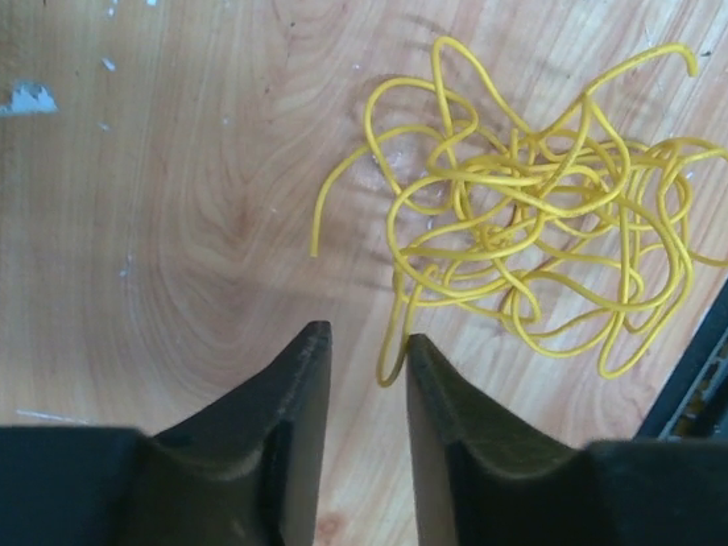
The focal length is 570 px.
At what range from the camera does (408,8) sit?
141 mm

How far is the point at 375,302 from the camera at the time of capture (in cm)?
17.7

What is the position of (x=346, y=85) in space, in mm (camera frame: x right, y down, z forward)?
(-5, -48, 146)

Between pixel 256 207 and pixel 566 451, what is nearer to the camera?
pixel 566 451

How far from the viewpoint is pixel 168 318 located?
16.5 centimetres

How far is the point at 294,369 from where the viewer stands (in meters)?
0.111

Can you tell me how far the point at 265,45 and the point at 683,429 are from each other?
23.7cm

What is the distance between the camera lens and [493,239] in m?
0.171

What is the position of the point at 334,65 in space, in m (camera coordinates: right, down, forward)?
(-0.008, -0.052, 0.144)

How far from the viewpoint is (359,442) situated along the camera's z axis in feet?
0.659

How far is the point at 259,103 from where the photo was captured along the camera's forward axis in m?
0.144

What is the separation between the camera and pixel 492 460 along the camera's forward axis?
0.216ft

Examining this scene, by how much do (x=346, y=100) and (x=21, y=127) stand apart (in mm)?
79

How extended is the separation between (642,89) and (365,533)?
184 millimetres

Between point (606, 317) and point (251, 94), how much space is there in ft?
0.460

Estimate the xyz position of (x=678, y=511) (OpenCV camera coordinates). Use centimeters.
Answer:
(1.8, 1.4, 3.2)

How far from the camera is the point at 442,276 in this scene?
0.174 m

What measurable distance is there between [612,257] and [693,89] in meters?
0.056

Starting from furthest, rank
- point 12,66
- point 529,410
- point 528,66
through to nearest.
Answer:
point 529,410
point 528,66
point 12,66

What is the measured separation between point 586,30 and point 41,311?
16.7 cm

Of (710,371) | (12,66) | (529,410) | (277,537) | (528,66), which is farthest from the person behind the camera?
(710,371)

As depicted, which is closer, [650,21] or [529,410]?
[650,21]

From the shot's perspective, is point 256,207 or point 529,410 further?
point 529,410
